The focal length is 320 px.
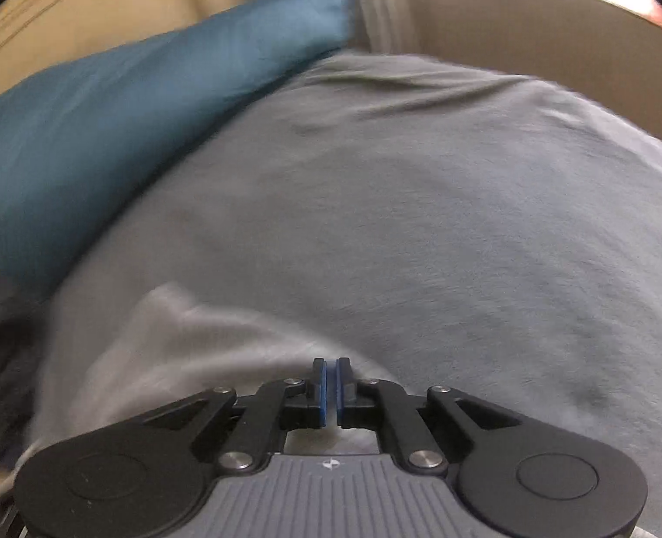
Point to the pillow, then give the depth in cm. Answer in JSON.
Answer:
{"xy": [139, 100], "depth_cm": 30.7}

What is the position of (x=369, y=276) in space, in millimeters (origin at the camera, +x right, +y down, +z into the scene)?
(24, 5, 197)

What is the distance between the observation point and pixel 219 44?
0.356m

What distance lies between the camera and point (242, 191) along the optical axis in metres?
0.283

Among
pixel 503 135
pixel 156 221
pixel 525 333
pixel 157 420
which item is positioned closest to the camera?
pixel 157 420

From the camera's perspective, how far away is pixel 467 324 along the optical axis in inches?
6.40

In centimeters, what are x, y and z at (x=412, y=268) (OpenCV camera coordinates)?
(4.9, 0.0, 19.2)

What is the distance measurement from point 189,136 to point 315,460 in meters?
0.415

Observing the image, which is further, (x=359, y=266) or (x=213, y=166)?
(x=213, y=166)

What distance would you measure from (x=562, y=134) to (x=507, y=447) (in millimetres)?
302

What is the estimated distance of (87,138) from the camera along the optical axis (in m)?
0.279

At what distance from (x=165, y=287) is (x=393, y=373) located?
19.2cm

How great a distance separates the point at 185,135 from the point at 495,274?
1.251 ft

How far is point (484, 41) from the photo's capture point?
0.793 metres

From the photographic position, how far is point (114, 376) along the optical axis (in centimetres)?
20.4

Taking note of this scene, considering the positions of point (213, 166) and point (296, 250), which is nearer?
point (296, 250)

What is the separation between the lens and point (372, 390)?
0.326ft

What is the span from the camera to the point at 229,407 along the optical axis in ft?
0.274
